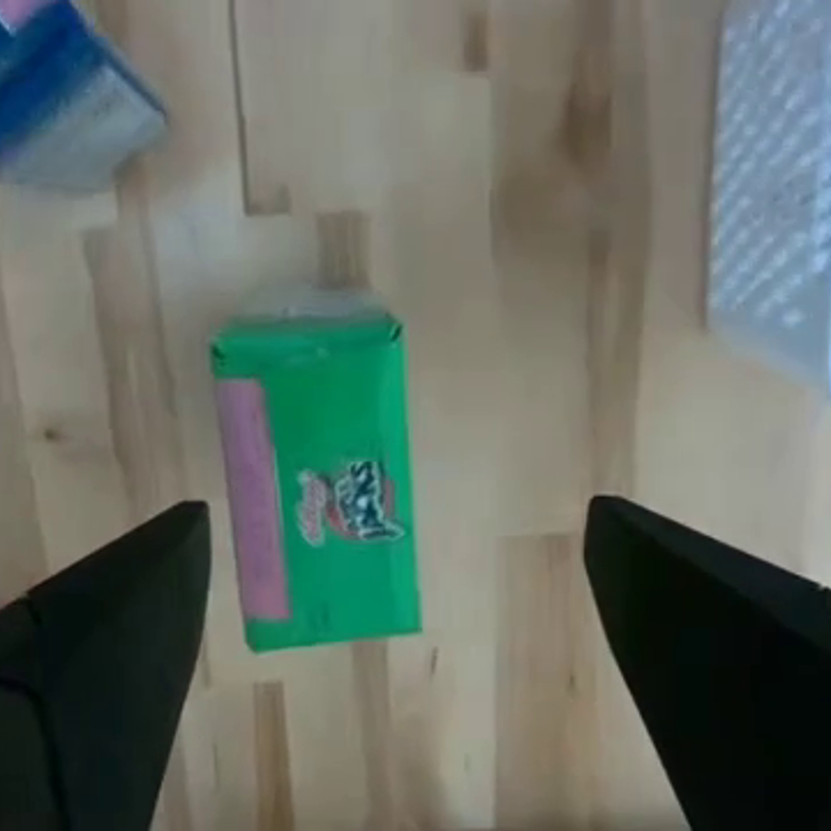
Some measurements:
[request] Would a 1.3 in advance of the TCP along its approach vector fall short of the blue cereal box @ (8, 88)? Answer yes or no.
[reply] yes
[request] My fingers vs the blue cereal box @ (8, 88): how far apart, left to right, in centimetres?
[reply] It comes to 7.5 cm to the left.
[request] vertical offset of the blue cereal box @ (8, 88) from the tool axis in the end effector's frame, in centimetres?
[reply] It's 6.4 cm up.
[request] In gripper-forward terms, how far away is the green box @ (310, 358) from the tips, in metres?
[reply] Roughly 0.051 m.
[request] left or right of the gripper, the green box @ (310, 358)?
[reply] That's left.
